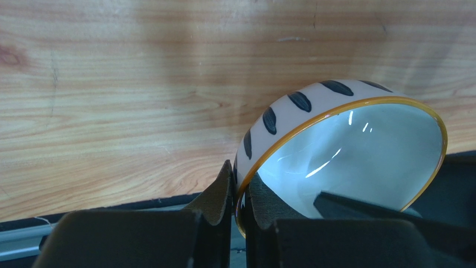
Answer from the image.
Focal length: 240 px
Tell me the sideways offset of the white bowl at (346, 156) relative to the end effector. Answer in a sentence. To be in line with the white bowl at (346, 156), the fingertips should slide 7.4 centimetres to the right.
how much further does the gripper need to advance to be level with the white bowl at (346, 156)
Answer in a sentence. The forward offset of the white bowl at (346, 156) from the gripper's fingertips along the gripper's pointing direction is 1.6 centimetres.
